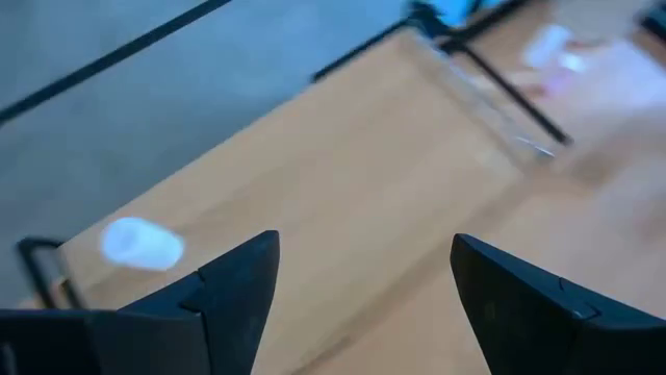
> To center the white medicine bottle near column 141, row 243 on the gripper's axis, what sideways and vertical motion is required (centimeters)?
left by 14.6cm, down by 5.8cm
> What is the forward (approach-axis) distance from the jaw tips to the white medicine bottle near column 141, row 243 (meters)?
0.109m
